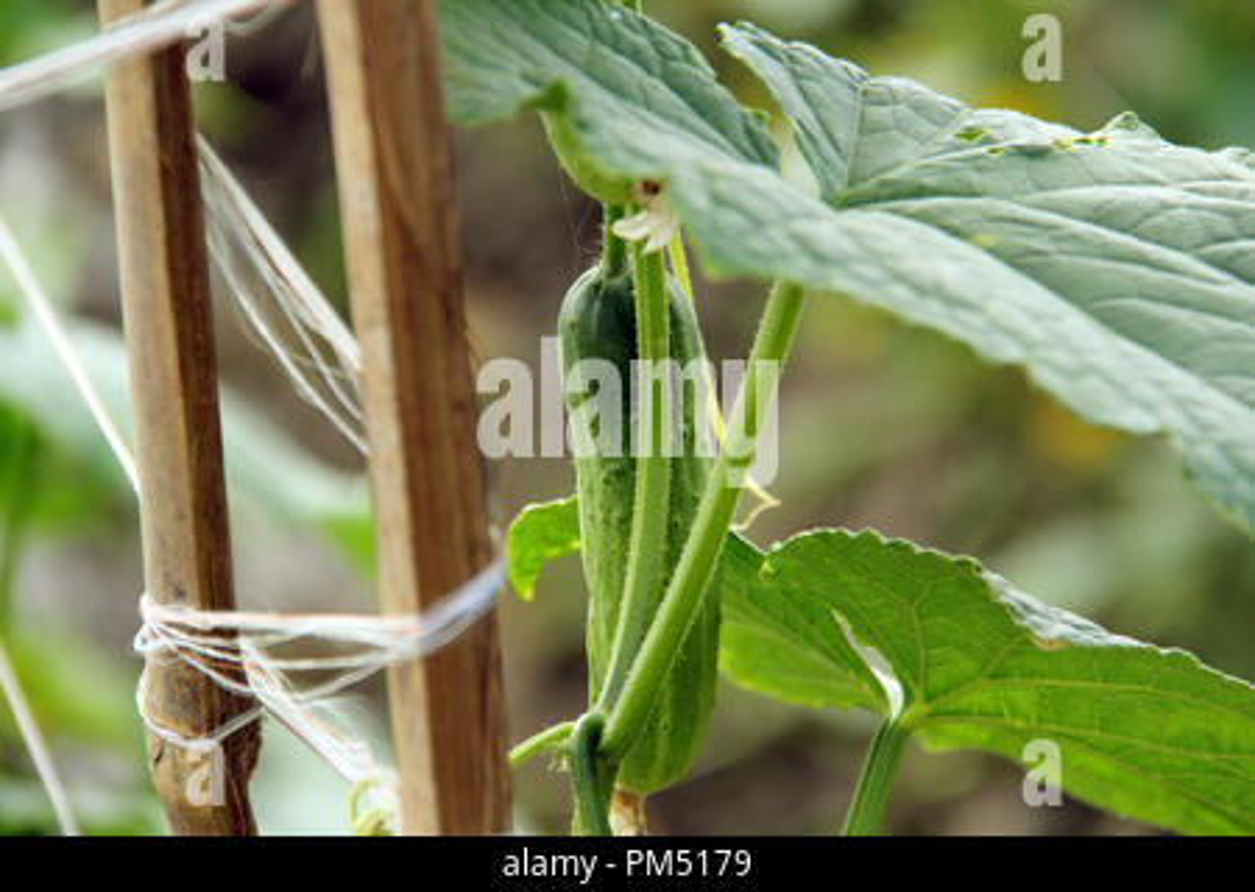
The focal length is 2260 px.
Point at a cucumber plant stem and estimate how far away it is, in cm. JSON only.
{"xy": [706, 528], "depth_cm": 48.8}
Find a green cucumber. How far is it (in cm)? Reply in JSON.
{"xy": [614, 514], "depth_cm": 51.9}
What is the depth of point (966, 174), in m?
0.498
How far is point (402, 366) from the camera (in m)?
0.414
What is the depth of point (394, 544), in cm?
42.1
